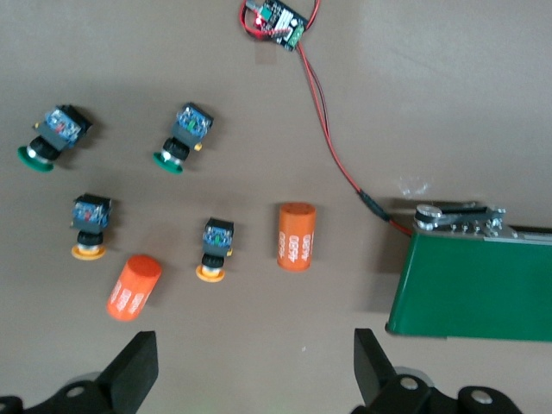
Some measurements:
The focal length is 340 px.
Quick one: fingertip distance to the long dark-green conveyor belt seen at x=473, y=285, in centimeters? 35.7 centimetres.
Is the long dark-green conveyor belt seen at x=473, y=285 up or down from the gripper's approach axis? Down.
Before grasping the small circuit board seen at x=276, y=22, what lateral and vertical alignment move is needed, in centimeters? Right 0.8 centimetres, up 24.1 centimetres.
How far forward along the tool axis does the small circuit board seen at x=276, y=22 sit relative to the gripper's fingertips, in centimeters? 20.3 centimetres.
